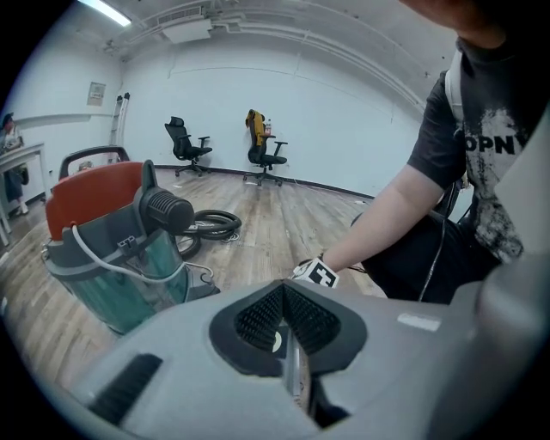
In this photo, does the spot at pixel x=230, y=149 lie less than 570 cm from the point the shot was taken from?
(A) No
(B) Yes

B

